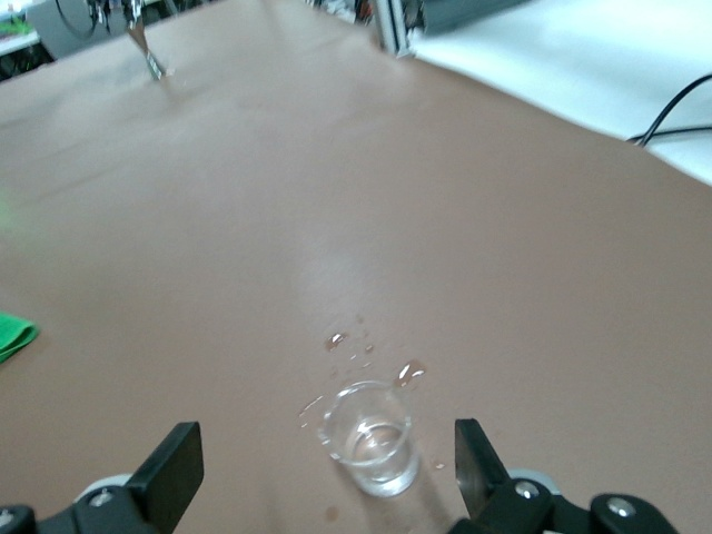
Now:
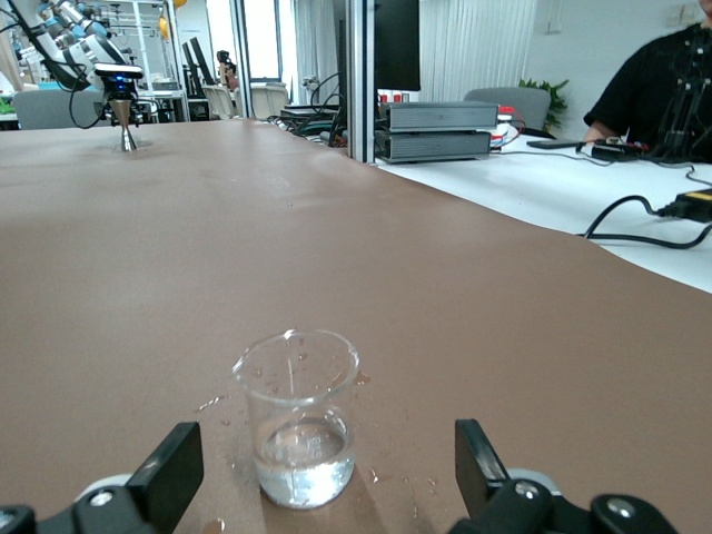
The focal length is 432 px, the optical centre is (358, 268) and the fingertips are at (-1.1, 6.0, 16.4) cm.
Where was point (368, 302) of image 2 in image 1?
[419, 272]
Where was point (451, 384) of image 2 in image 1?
[495, 366]
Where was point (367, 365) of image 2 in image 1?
[423, 350]
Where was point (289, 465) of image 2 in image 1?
[369, 464]
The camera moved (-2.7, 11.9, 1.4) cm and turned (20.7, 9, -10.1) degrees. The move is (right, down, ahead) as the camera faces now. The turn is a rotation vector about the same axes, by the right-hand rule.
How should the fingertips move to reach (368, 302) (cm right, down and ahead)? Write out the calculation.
Same point in image 1: (419, 272)
Lens distortion: small
Corrected for the turn = (419, 272) rotated by (-20.7, -9, 10.1) degrees = (336, 440)
Disparity in y = 440 − 302 = 138 px
Pixels from centre = 440 − 268 = 172 px
Depth = (focal length × move down − pixels from centre × move ahead) ÷ disparity = (432 × 11.9 − 172 × 1.4) ÷ 138 = (5140.8 − 240.8) ÷ 138 = 4900 ÷ 138 = 35.5 cm
Right of the camera = (x − centre x) × depth ÷ focal length = (368 − 358) × 35.5 ÷ 432 = 0.8 cm
Down from the camera = (y − centre y) × depth ÷ focal length = (302 − 268) × 35.5 ÷ 432 = 2.8 cm
From the fingertips = (right, down, depth) − fingertips = (0.8, 2.8, 35.5) − (-1.1, 6.0, 16.4) = (1.9, -3.2, 19.1) cm
Would the fingertips close on that exact spot? no
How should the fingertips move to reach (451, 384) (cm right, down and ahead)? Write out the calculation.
Same point in image 1: (495, 366)
Lens distortion: small
Corrected for the turn = (495, 366) rotated by (-20.7, -9, 10.1) degrees = (403, 567)
Disparity in y = 567 − 384 = 183 px
Pixels from centre = 567 − 268 = 299 px
Depth = (focal length × move down − pixels from centre × move ahead) ÷ disparity = (432 × 11.9 − 299 × 1.4) ÷ 183 = (5140.8 − 418.6) ÷ 183 = 4722.2 ÷ 183 = 25.8 cm
Right of the camera = (x − centre x) × depth ÷ focal length = (451 − 358) × 25.8 ÷ 432 = 5.6 cm
Down from the camera = (y − centre y) × depth ÷ focal length = (384 − 268) × 25.8 ÷ 432 = 6.9 cm
From the fingertips = (right, down, depth) − fingertips = (5.6, 6.9, 25.8) − (-1.1, 6.0, 16.4) = (6.7, 0.9, 9.4) cm
Would the fingertips close on that exact spot? no
